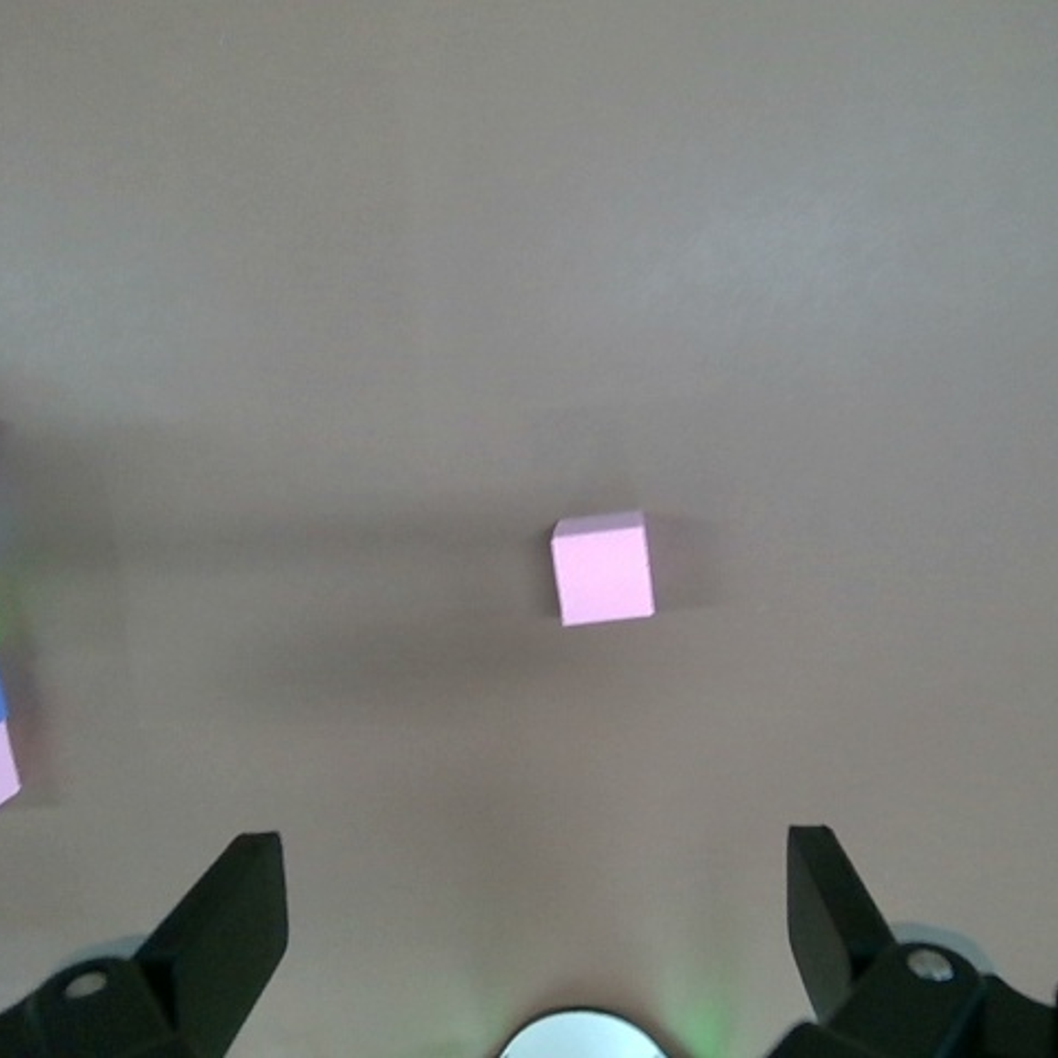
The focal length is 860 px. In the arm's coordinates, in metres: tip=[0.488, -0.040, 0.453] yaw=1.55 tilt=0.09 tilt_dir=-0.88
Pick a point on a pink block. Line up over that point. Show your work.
Pink block: pixel (600, 552)
Going straight down, the gripper lands at: (616, 504)
Error right in the picture: about -0.010 m
Error up in the picture: about -0.023 m
Picture right, in the arm's axes = (cos(yaw), sin(yaw)) = (cos(1.55), sin(1.55)) = (0.021, 1.000)
Picture up, in the arm's axes = (-sin(yaw), cos(yaw)) = (-1.000, 0.021)
Move = error right * picture right + error up * picture up = -0.010 * (0.021, 1.000) + (-0.023) * (-1.000, 0.021) = (0.023, -0.010) m
Target = tip + move = (0.488, -0.040) + (0.023, -0.010) = (0.511, -0.050) m
Distance to move = sqrt(0.023^2 + (-0.010)^2) = 0.025 m
Lined up to begin with (within 0.02 m)? 0.025 >= 0.02, so no
